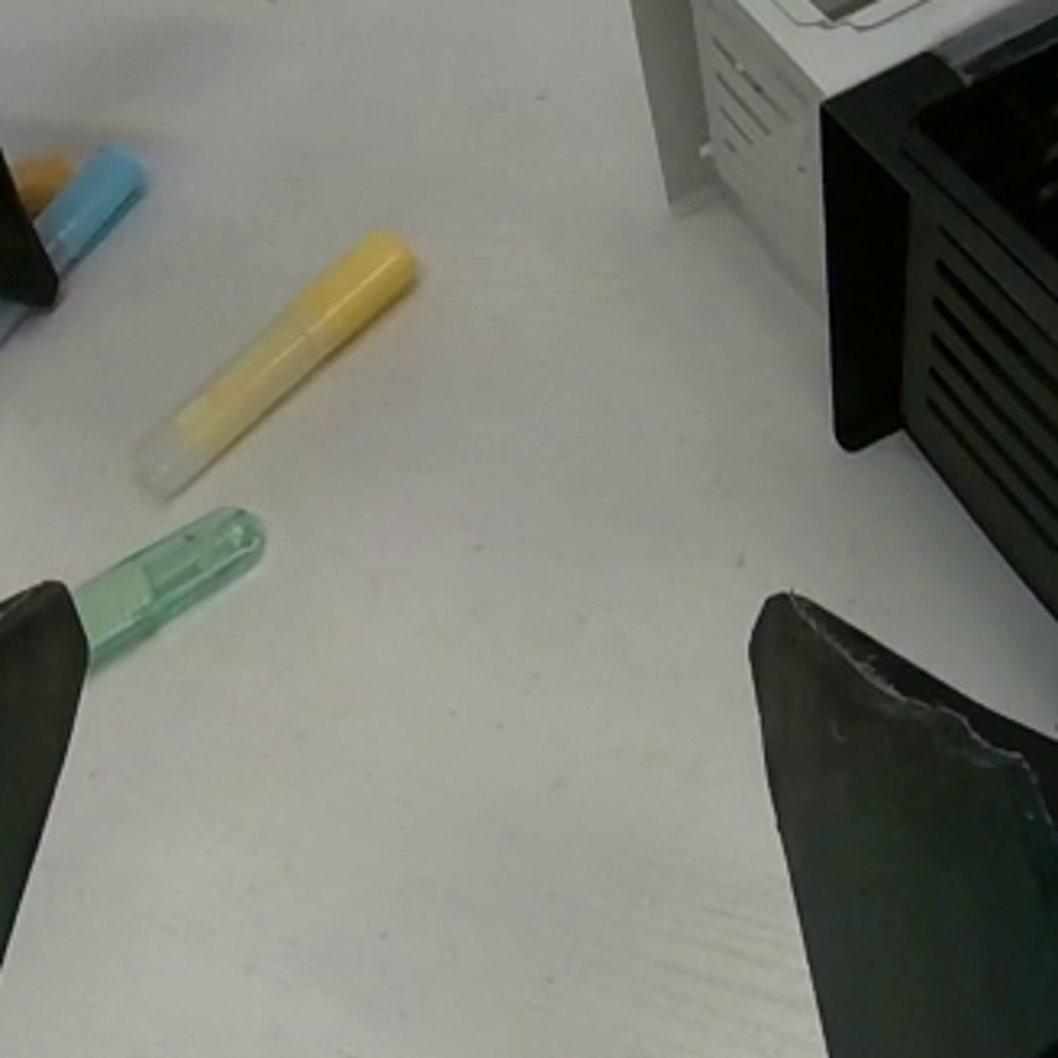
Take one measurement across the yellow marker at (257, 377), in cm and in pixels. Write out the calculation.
True size ~ 11.8 cm
Endpoints: (141, 480), (405, 248)
Size in the image = sqrt((405 - 141)**2 + (480 - 248)**2) = 351 px
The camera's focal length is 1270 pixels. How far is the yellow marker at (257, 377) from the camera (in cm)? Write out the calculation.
Depth = focal length * true size / size in the image = 1270 * 11.8 / 351 = 42.7 cm
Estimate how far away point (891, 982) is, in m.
0.104
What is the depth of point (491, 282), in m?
0.435
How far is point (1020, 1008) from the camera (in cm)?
8.0
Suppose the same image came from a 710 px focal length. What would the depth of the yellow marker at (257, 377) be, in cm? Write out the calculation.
Depth = focal length * true size / size in the image = 710 * 11.8 / 351 = 23.9 cm
